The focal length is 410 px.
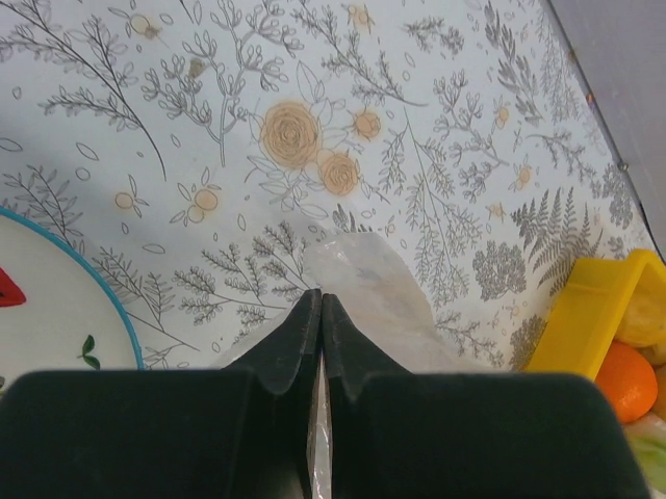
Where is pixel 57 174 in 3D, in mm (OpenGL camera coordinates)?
(-131, 39, -197)

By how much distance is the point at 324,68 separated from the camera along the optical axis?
0.834 feet

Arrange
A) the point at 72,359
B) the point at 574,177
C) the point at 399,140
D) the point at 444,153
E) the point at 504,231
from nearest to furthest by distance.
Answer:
the point at 72,359 → the point at 399,140 → the point at 444,153 → the point at 504,231 → the point at 574,177

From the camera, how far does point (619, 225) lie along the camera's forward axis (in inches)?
17.08

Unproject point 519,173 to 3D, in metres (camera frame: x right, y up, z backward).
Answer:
(0.168, 0.069, -0.349)

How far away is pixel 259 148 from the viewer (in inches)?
9.54

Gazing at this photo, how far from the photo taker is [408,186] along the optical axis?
29.6 centimetres

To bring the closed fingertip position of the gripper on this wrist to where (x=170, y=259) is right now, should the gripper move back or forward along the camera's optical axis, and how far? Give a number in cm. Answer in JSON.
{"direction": "forward", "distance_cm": 7.8}

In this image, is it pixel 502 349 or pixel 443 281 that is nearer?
pixel 443 281

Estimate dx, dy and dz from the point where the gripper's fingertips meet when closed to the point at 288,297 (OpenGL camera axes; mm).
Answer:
(-22, -11, -114)

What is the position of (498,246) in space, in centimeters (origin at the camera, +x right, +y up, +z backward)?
(14.9, 0.5, -34.9)

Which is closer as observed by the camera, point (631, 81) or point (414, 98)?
point (414, 98)

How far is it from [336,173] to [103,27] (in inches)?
5.82

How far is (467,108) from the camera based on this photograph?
0.313m

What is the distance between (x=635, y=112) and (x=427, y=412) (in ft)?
1.578

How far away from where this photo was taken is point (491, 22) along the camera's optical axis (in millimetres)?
313

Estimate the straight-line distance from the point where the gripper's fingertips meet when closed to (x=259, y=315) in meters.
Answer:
0.116

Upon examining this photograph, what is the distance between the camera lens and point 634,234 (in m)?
0.450

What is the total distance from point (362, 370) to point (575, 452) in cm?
5.1

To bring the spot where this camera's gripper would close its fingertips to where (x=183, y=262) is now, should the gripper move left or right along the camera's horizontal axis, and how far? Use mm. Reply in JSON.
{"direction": "left", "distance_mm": 79}

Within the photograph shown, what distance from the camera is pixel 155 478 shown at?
2.8 centimetres

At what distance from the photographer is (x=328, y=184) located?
26.6 centimetres

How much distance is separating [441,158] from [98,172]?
229 mm

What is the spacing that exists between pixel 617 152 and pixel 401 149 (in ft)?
0.904

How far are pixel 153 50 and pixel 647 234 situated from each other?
1.750ft

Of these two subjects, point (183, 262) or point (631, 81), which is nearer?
point (183, 262)

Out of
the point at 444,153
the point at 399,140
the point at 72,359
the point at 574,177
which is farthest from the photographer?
the point at 574,177
